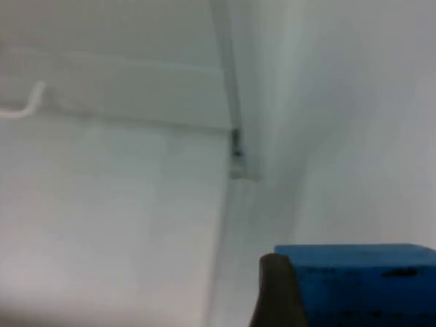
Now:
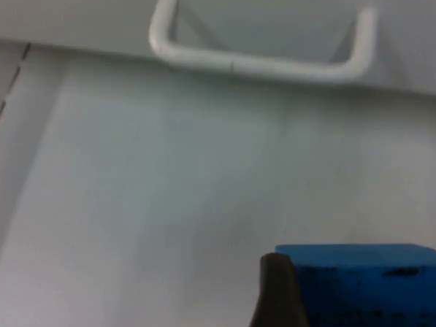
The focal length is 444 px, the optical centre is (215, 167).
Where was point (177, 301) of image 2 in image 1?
[24, 230]
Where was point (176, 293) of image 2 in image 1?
[23, 226]
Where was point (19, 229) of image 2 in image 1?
out of view
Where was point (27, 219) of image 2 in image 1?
out of view
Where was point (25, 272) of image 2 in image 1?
out of view
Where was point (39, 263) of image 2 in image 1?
out of view
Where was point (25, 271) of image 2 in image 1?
out of view
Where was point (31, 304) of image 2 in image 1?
out of view
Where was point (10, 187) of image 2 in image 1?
out of view
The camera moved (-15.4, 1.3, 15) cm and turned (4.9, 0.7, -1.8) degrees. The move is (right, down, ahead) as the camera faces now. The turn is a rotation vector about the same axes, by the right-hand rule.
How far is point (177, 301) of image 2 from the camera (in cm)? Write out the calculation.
Match in image 1: (24, 230)
Lens distortion: small
Corrected for the turn = (24, 230) rotated by (-4.9, -0.7, 1.8) degrees = (12, 263)
Shift in x = 12 - 177 = -165 px
Pixels from centre = 12 - 215 = -203 px
Depth = (focal length * move right - pixels from centre * move ahead) / shift = (444 * (-15.4) - (-203) * 15) / (-165) = (-6837.6 - (-3045)) / (-165) = -3792.6 / (-165) = 23.0 cm
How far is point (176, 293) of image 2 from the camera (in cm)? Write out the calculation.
Match in image 1: (23, 226)
Lens distortion: small
Corrected for the turn = (23, 226) rotated by (-4.9, -0.7, 1.8) degrees = (11, 259)
Shift in x = 11 - 176 = -165 px
Pixels from centre = 11 - 215 = -204 px
Depth = (focal length * move right - pixels from centre * move ahead) / shift = (444 * (-15.4) - (-204) * 15) / (-165) = (-6837.6 - (-3060)) / (-165) = -3777.6 / (-165) = 22.9 cm
